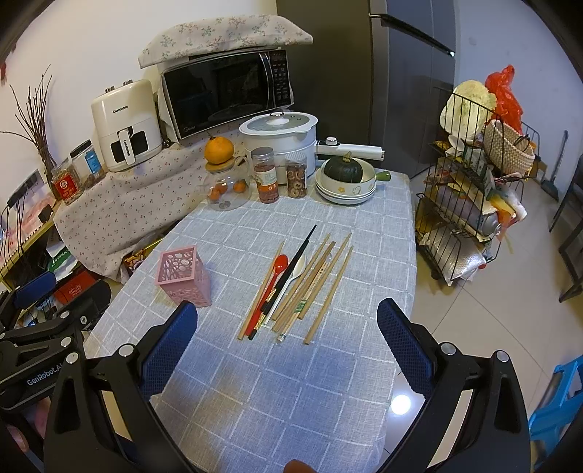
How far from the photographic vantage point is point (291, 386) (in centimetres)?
29.1

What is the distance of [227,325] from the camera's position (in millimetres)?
372

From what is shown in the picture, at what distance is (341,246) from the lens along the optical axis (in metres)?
0.476

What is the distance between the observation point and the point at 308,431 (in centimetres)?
23.6

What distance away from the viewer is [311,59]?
28.01 inches

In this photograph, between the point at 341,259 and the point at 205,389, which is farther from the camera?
the point at 341,259

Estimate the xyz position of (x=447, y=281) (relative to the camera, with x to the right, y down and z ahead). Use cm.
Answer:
(50.9, 12.9, 57.7)

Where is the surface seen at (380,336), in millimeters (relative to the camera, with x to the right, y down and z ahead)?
(156, 161, 331)

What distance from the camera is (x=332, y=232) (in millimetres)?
513

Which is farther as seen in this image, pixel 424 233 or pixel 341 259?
pixel 424 233

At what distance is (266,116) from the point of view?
2.133ft

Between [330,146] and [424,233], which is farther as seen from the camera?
[424,233]

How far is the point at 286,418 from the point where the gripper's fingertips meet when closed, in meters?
0.257

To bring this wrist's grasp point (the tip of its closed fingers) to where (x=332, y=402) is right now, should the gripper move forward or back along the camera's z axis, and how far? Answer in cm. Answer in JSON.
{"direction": "forward", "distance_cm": 13.6}

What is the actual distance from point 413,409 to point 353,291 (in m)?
0.401

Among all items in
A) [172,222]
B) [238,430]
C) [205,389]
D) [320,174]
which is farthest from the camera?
[172,222]

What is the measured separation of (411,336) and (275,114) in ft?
2.162

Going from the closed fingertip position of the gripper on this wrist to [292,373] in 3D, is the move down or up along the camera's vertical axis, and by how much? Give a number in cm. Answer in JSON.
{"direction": "down", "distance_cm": 17.0}

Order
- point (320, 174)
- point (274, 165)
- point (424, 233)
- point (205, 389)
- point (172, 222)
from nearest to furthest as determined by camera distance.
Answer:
point (205, 389)
point (274, 165)
point (320, 174)
point (424, 233)
point (172, 222)

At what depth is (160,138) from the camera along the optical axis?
64.2 cm

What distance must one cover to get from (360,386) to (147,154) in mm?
847

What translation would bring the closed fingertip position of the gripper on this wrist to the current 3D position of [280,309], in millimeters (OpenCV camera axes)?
(-14, 86, 259)

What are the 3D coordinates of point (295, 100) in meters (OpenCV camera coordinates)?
(0.038, -0.676, 0.929)

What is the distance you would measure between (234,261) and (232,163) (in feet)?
0.855

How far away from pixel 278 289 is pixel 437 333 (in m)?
0.531

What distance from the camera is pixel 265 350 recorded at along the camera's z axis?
1.108ft

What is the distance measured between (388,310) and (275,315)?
0.309 metres
